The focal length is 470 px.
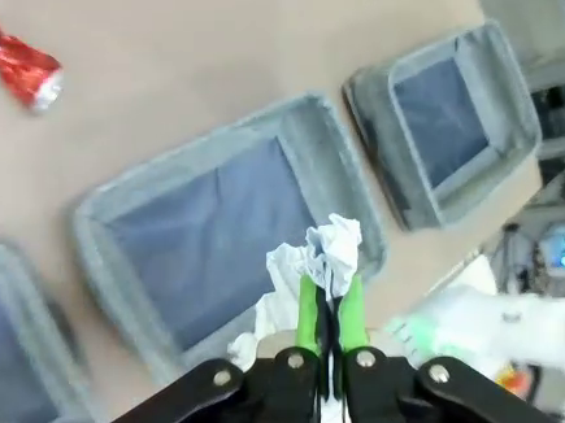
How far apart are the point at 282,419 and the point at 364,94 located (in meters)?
0.512

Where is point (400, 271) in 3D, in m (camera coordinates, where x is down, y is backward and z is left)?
(0.083, -0.627, -0.160)

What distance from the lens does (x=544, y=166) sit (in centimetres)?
181.0

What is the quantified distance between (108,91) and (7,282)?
0.218 metres

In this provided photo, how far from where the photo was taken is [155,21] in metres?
0.480

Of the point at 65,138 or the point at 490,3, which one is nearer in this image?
the point at 65,138

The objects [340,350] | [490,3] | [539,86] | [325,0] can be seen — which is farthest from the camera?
[490,3]

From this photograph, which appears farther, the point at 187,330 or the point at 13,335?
the point at 187,330

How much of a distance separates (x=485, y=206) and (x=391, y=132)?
0.275 meters

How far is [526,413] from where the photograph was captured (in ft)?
0.281

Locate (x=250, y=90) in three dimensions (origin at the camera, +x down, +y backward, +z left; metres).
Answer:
(-0.140, -0.533, 0.038)

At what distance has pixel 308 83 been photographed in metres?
0.569

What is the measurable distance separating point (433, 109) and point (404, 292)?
0.887 feet

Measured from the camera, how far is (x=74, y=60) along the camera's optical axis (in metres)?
0.439

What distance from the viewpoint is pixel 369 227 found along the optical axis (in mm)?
529

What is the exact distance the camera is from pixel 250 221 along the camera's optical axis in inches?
20.51

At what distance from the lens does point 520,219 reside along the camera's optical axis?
191.6cm

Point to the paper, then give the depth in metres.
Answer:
(320, 256), 0.148 metres
